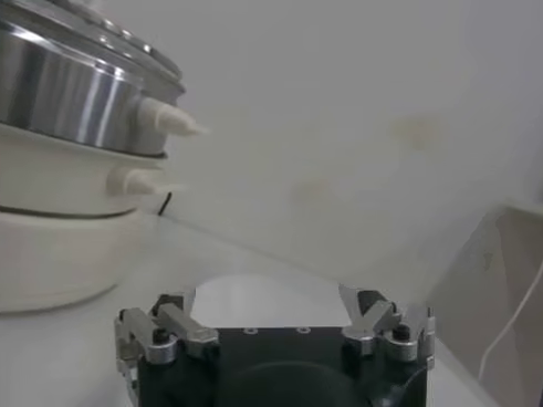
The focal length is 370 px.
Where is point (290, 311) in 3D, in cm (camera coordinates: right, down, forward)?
(2.4, 13.9, 46.8)

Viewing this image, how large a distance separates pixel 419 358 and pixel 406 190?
599mm

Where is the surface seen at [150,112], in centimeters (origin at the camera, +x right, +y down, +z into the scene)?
(-9.8, -7.4, 29.2)

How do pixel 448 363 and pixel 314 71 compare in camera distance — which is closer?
pixel 448 363

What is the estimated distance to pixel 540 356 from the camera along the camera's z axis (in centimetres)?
57.9

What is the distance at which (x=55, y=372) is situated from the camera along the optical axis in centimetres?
24.3

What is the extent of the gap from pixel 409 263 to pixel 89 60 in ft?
2.174

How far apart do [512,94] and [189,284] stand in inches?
26.22

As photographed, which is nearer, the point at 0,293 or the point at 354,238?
the point at 0,293

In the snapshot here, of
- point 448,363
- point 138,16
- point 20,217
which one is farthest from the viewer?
point 138,16

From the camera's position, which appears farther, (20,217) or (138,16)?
(138,16)

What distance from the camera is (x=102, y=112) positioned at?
10.49 inches

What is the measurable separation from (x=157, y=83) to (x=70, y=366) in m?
0.233

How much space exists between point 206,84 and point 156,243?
32.9 cm

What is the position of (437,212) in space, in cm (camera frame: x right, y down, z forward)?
(31.8, 1.8, 71.7)

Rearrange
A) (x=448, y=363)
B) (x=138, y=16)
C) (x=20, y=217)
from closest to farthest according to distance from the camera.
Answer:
(x=20, y=217)
(x=448, y=363)
(x=138, y=16)

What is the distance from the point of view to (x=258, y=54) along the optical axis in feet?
2.268

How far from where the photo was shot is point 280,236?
2.358 ft

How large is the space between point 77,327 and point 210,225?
42.4 centimetres

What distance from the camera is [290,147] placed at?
2.299ft

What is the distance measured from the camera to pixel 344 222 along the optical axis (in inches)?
28.22

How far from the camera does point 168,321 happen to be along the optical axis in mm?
165

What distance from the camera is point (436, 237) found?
0.723 m
